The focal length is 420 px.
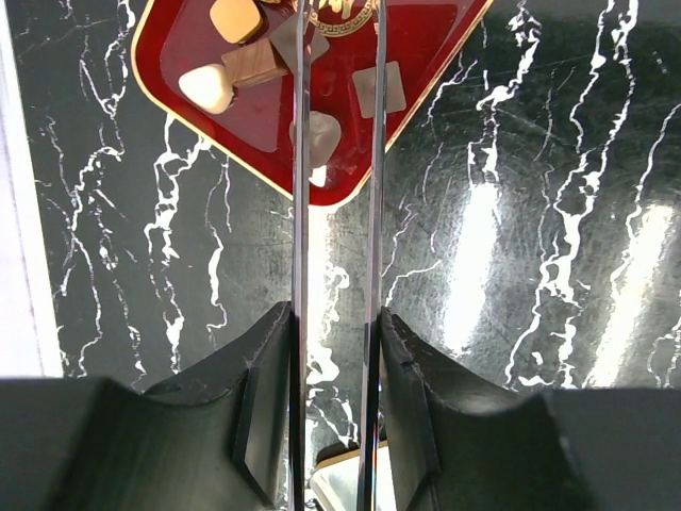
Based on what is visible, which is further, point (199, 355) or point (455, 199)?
point (199, 355)

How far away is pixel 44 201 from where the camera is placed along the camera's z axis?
1.055 feet

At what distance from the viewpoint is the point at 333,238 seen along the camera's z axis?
29.8 centimetres

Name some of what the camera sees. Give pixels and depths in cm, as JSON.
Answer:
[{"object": "chocolate", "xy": [206, 87], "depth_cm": 26.0}, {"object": "red tray", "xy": [436, 42], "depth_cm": 24.6}]

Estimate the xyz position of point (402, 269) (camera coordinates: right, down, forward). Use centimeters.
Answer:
(4.4, 0.7, 29.9)

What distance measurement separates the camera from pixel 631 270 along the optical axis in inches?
10.89

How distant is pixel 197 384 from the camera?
7.3 centimetres

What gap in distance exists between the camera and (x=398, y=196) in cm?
28.3

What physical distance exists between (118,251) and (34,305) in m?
0.104

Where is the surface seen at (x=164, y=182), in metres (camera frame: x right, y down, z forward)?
(-0.130, -0.056, 0.302)

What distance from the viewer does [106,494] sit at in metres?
0.037

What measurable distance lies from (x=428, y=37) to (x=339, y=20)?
0.054 meters

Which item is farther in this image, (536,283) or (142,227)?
(142,227)

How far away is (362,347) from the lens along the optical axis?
323 millimetres

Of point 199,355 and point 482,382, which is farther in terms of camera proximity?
point 199,355

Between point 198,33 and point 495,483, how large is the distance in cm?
29.6

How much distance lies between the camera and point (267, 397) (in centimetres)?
9.6

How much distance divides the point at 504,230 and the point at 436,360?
8.35 inches
